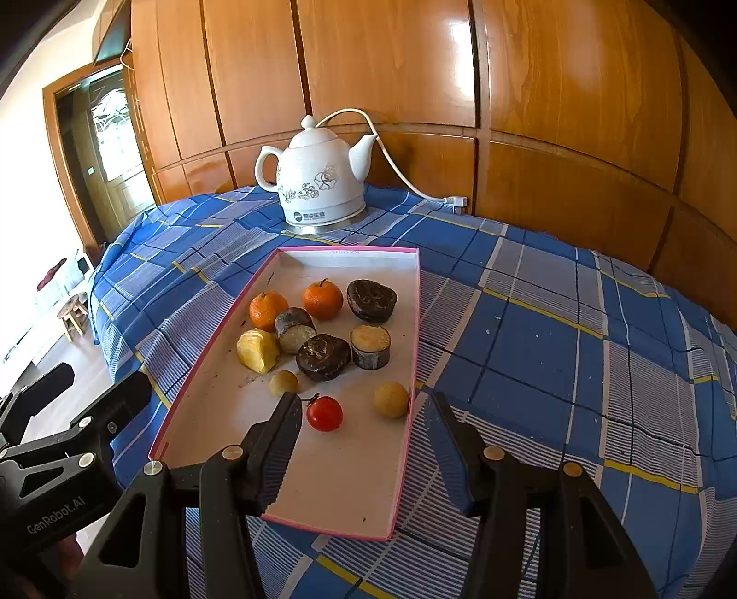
How much larger is the depth of pixel 475,130 than that of pixel 447,545?
10.0 inches.
Checking: how far is pixel 550,185 from my camera right now?
14.6 inches.
Depth of pixel 449,362 minus depth of pixel 457,554?
4.7 inches.
Length of the straight line joining pixel 550,185 and pixel 449,362?
15.3 inches.
Find the real distance, not the image one, between pixel 251,337 and pixel 475,130.
19.1 inches.
